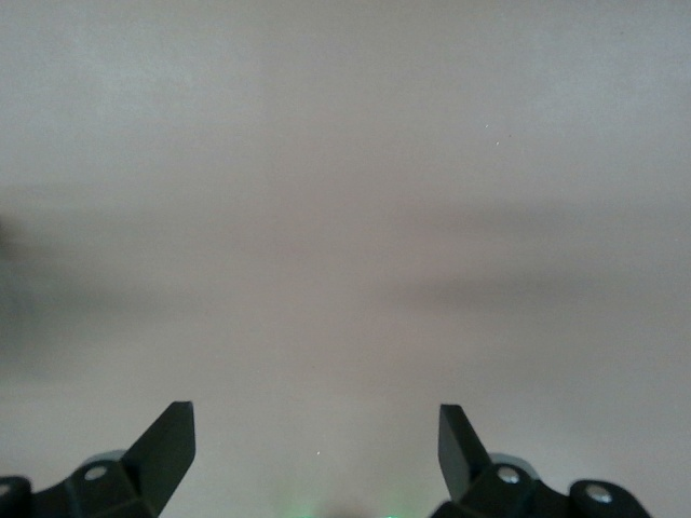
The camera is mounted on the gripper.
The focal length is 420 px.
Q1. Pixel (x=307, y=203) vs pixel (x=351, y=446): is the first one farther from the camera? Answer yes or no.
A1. No.

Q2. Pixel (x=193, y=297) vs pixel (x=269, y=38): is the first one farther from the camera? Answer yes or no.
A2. Yes.

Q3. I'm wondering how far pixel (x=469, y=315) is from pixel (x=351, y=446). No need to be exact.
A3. Approx. 0.26 m.

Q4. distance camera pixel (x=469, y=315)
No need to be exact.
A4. Approx. 0.54 m.

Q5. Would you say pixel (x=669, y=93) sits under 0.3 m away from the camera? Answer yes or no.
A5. No.

